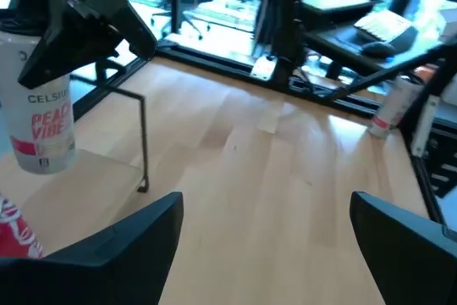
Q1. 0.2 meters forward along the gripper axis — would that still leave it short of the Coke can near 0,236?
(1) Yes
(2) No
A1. (2) No

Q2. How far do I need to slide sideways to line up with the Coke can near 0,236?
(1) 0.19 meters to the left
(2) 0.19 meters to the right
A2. (1) 0.19 meters to the left

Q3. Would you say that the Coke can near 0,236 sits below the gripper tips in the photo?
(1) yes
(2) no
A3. (1) yes

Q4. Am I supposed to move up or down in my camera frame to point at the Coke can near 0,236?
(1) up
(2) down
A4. (2) down

